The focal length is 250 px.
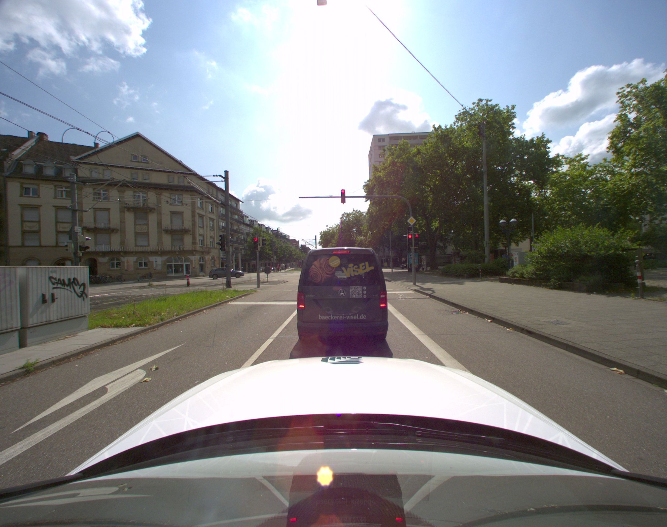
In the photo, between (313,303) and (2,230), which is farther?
(2,230)

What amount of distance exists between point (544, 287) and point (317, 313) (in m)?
11.1

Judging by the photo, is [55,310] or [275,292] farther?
[275,292]

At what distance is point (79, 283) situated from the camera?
5.42 m

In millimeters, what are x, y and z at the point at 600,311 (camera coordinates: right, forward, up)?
(6399, 6090, -1192)

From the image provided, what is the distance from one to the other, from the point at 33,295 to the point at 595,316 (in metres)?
11.5

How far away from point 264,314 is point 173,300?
4.09 meters

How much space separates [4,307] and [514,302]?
38.3 feet

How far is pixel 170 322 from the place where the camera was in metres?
6.43

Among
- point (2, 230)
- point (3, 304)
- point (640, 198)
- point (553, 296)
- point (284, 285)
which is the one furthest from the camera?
point (2, 230)

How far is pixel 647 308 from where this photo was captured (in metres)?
6.05

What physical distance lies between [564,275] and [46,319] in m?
15.3

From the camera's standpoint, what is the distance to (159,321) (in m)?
6.28

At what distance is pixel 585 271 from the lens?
9.49m

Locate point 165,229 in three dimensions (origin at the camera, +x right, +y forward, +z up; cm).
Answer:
(-2966, 4286, 553)

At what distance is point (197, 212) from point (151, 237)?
27.3 feet

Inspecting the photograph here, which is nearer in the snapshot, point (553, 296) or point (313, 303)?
point (313, 303)

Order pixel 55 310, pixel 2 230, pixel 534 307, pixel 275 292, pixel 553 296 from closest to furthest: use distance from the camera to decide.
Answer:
pixel 55 310 → pixel 534 307 → pixel 553 296 → pixel 275 292 → pixel 2 230

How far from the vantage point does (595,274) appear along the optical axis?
9.01 metres

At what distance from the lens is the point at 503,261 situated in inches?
696

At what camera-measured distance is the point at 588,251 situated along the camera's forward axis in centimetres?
925

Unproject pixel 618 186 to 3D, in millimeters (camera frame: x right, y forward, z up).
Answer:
(35828, 31875, 9447)

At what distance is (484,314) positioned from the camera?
670cm
